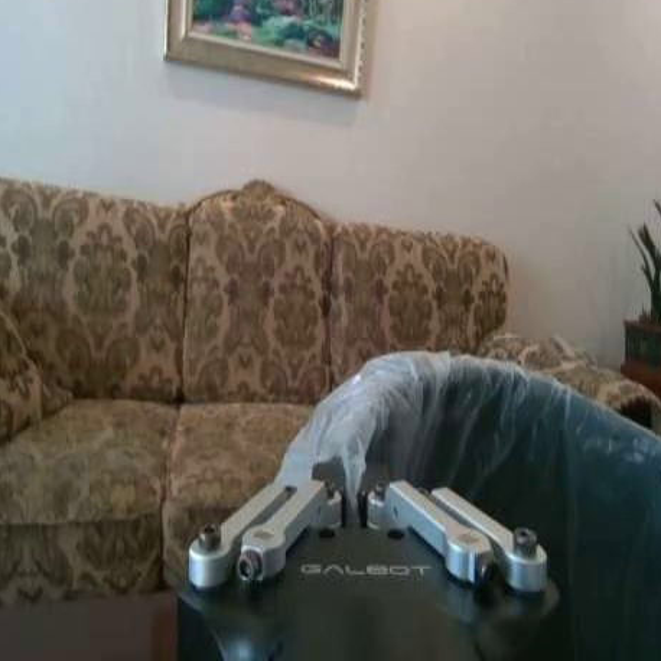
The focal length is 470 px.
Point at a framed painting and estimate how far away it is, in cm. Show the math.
Position in the image: (289, 25)
Edges: (166, 26), (364, 32)
Apparent size = √((364 - 166)² + (32 - 26)²) = 198 px
Physical size ≈ 80.8 cm
Distance from the camera = focal length × physical size / apparent size = 470 × 80.8 / 198 = 191.8 cm
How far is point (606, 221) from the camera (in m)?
2.418
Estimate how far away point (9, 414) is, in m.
1.224
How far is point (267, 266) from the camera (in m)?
1.741
